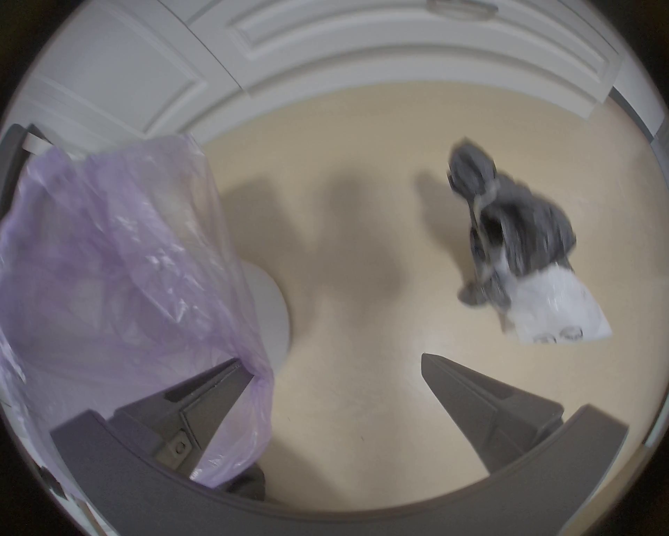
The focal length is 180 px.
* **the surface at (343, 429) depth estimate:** 178mm
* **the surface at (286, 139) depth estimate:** 280mm
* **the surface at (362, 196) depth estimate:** 217mm
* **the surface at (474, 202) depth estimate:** 102mm
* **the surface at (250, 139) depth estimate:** 314mm
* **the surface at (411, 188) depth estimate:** 200mm
